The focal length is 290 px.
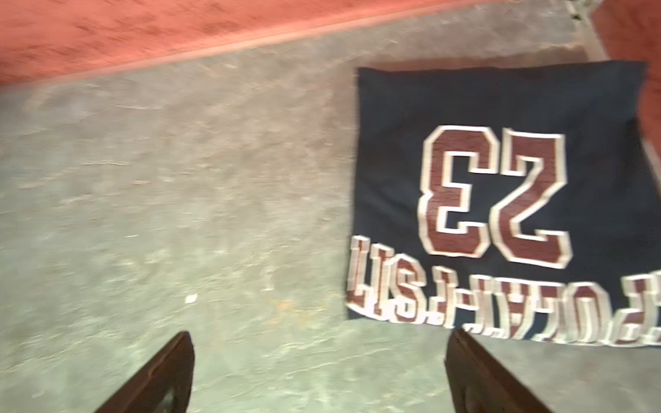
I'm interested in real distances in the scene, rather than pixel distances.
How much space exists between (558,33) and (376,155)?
25.6 centimetres

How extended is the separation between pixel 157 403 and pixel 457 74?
0.301 m

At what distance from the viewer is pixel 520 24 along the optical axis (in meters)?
0.332

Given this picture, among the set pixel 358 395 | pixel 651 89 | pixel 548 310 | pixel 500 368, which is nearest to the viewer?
pixel 500 368

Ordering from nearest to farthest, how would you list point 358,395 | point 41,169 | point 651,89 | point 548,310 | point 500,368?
point 500,368, point 548,310, point 358,395, point 651,89, point 41,169

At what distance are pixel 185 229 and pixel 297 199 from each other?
0.416ft

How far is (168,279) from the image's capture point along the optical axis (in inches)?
11.90

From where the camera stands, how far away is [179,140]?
0.337m

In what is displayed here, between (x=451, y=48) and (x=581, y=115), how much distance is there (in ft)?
0.485

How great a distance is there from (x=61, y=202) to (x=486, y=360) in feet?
1.458

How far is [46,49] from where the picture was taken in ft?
1.145

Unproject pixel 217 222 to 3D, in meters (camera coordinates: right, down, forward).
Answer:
(-0.123, 0.016, 0.311)

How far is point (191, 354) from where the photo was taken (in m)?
0.098

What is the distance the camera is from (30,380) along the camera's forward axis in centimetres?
29.1

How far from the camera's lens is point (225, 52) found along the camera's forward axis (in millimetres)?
359

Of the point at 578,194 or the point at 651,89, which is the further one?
the point at 651,89

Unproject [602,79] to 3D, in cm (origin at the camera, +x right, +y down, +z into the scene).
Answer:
(22.7, -10.1, 24.8)

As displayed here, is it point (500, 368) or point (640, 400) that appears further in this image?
point (640, 400)

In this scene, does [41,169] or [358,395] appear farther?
[41,169]

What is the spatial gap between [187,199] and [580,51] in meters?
0.461

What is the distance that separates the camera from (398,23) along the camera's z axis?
346mm

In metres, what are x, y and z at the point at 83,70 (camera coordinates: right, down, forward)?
(-0.342, -0.176, 0.371)

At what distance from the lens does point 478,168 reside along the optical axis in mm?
263
